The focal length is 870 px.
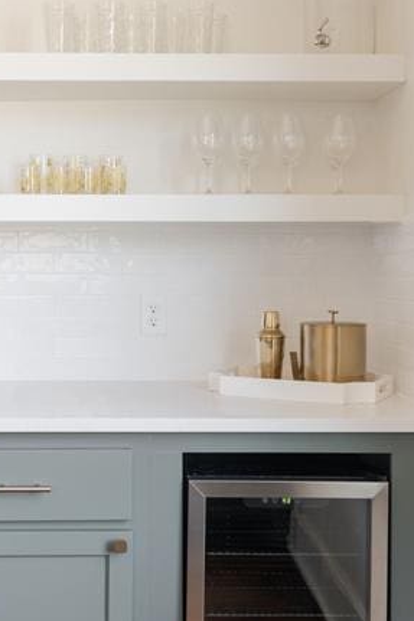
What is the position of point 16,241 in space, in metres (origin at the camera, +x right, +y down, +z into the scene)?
(-0.56, -0.20, 2.53)

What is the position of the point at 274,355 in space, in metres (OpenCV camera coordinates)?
(0.18, 0.12, 2.33)

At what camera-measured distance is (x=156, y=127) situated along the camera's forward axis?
2545mm

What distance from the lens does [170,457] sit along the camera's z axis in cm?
191

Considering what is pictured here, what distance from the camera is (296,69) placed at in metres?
2.25

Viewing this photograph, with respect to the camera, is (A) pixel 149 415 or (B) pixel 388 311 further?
(B) pixel 388 311

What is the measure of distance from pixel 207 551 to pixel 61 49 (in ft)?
4.43

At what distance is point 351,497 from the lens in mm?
1908

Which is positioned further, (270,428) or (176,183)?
(176,183)

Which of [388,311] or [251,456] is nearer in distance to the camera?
[251,456]

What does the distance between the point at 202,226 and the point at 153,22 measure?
58cm

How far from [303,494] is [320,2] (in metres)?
1.34

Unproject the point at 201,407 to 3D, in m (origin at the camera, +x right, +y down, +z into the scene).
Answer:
(-0.01, 0.23, 2.05)

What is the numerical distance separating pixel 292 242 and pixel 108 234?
535 millimetres

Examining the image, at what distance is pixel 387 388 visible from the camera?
2286 mm

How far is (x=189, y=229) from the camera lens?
2.55 metres

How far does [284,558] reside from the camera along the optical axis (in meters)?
1.93

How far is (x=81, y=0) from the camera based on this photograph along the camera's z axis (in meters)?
2.54

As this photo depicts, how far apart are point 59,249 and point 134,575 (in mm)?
1019

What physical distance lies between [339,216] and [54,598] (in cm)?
117

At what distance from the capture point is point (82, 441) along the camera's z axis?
1894 millimetres
